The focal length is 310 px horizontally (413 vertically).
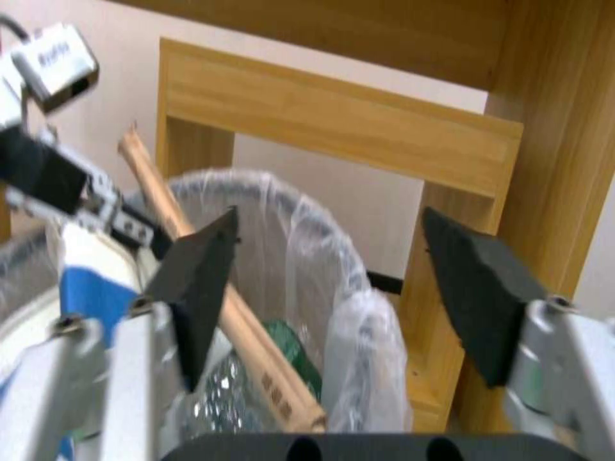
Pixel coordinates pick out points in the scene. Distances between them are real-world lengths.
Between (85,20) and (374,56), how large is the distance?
0.967 m

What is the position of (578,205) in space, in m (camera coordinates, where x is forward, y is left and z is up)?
(0.467, -0.403, 0.027)

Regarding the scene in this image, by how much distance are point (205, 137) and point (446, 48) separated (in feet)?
1.911

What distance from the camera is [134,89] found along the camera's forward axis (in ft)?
3.498

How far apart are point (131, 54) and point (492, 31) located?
1.080 metres

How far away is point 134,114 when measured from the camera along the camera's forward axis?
108.4cm

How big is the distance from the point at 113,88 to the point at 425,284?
3.660 feet

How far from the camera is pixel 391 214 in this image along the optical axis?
1.185m

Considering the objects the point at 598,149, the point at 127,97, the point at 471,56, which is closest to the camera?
the point at 598,149

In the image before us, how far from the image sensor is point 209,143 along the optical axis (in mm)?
675

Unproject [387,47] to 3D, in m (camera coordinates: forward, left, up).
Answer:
(0.753, -0.186, 0.330)

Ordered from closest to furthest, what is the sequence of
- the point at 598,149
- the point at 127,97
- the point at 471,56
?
the point at 598,149 < the point at 471,56 < the point at 127,97

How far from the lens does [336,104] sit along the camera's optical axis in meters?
0.497

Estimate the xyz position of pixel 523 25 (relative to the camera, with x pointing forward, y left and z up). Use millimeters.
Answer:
(672, -461, 332)

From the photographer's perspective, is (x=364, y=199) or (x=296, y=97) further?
(x=364, y=199)

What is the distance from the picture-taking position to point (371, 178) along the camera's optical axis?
116.3 cm

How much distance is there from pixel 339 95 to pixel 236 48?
63.2 cm

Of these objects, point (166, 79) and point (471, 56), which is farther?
point (471, 56)

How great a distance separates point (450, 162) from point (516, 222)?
219mm

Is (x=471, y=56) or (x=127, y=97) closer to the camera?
(x=471, y=56)

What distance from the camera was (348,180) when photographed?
117.1 centimetres

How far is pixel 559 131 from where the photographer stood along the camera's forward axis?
1.731 feet

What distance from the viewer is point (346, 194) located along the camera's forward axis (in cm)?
118.5
